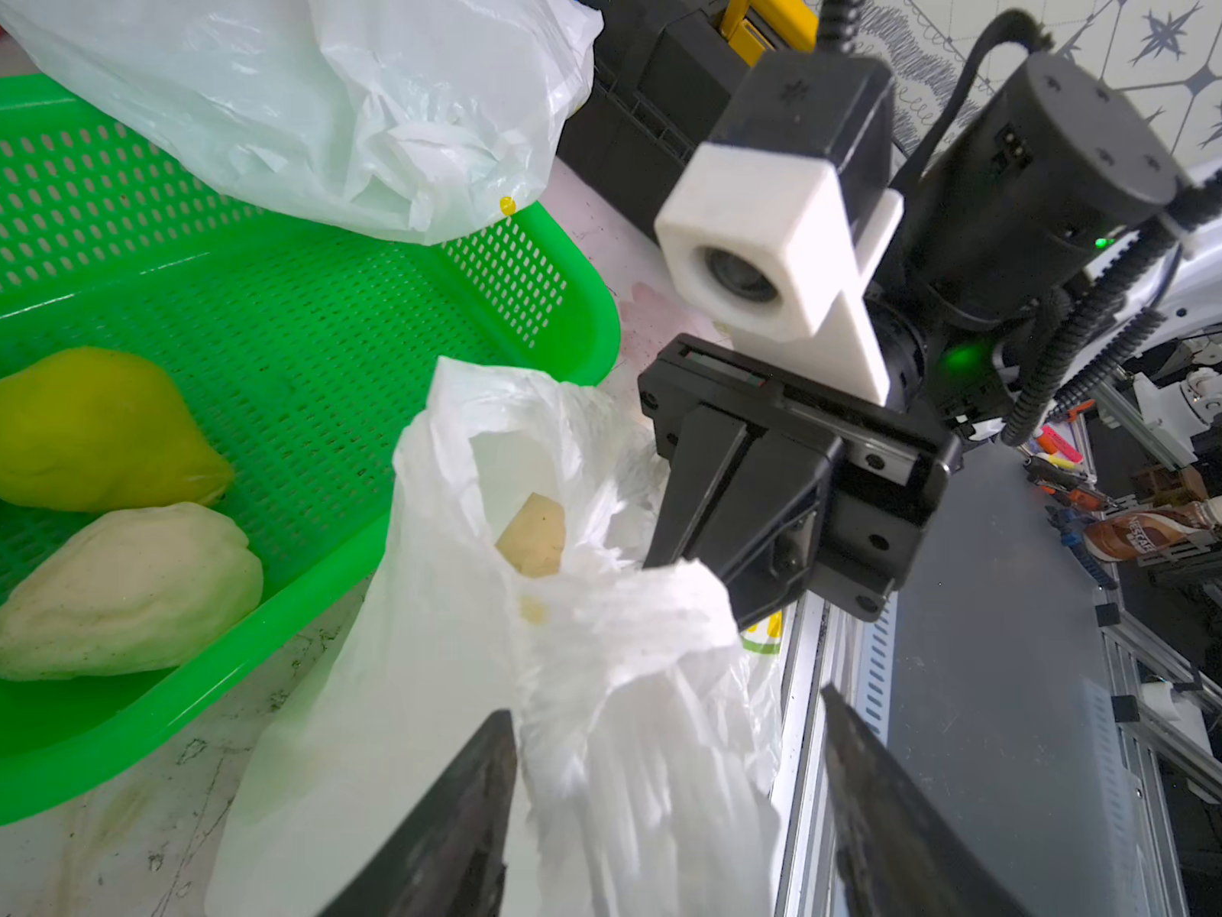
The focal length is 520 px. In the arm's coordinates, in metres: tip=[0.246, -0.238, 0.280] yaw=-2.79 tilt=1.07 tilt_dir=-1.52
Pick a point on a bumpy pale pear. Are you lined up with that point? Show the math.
Bumpy pale pear: at (130, 590)
Where the gripper would land, going straight down: (672, 736)
Error right in the image ≈ -0.147 m
Error up in the image ≈ 0.054 m
Image right, in the arm's axes = (cos(yaw), sin(yaw)) = (cos(-2.79), sin(-2.79)) = (-0.939, -0.344)
Image up, in the arm's axes = (-sin(yaw), cos(yaw)) = (0.344, -0.939)
Move = error right * image right + error up * image up = -0.147 * (-0.939, -0.344) + 0.054 * (0.344, -0.939) = (0.157, 0.000) m
New position = tip + move = (0.246, -0.238) + (0.157, 0.000) = (0.403, -0.238) m
Distance to move = sqrt(0.157^2 + 0.000^2) = 0.157 m
Lined up (within 0.02 m)? 0.157 >= 0.02, so no
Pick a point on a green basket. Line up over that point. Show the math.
Green basket: at (305, 334)
Where the gripper would land, going straight down: (672, 736)
Error right in the image ≈ -0.143 m
Error up in the image ≈ 0.231 m
Image right, in the arm's axes = (cos(yaw), sin(yaw)) = (cos(-2.79), sin(-2.79)) = (-0.939, -0.344)
Image up, in the arm's axes = (-sin(yaw), cos(yaw)) = (0.344, -0.939)
Move = error right * image right + error up * image up = -0.143 * (-0.939, -0.344) + 0.231 * (0.344, -0.939) = (0.214, -0.168) m
New position = tip + move = (0.246, -0.238) + (0.214, -0.168) = (0.460, -0.406) m
Distance to move = sqrt(0.214^2 + (-0.168)^2) = 0.272 m
Lined up before the move (within 0.02 m)? 0.272 >= 0.02, so no
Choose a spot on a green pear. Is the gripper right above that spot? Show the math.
Green pear: at (92, 429)
Where the gripper would land, going straight down: (672, 736)
Error right in the image ≈ -0.184 m
Error up in the image ≈ 0.115 m
Image right, in the arm's axes = (cos(yaw), sin(yaw)) = (cos(-2.79), sin(-2.79)) = (-0.939, -0.344)
Image up, in the arm's axes = (-sin(yaw), cos(yaw)) = (0.344, -0.939)
Move = error right * image right + error up * image up = -0.184 * (-0.939, -0.344) + 0.115 * (0.344, -0.939) = (0.212, -0.045) m
New position = tip + move = (0.246, -0.238) + (0.212, -0.045) = (0.458, -0.283) m
Distance to move = sqrt(0.212^2 + (-0.045)^2) = 0.217 m
Lined up (within 0.02 m)? 0.217 >= 0.02, so no
